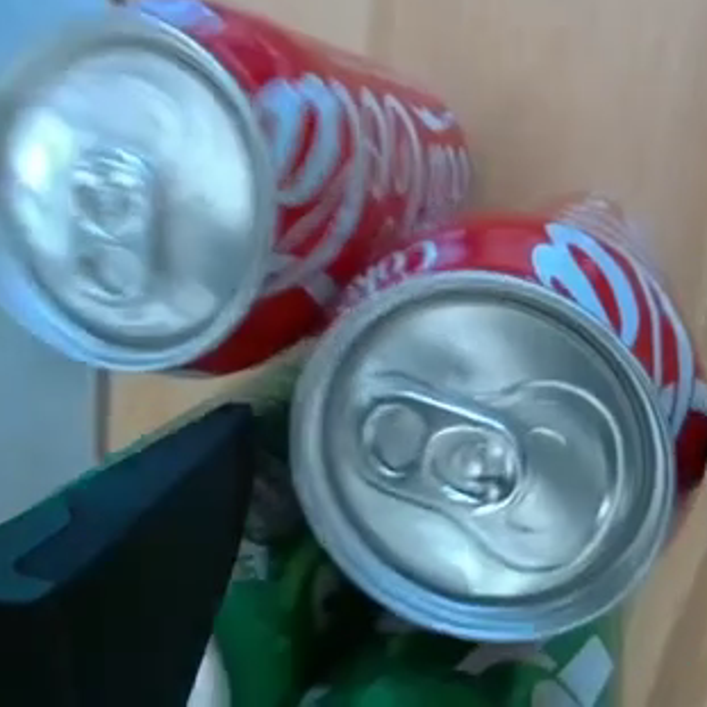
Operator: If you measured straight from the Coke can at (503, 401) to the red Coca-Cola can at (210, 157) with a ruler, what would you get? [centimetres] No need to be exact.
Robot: 6 centimetres
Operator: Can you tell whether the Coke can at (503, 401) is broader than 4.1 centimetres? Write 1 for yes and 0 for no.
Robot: 1
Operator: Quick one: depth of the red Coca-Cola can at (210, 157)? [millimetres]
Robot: 109 millimetres
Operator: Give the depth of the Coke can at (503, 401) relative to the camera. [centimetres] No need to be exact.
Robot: 10 centimetres
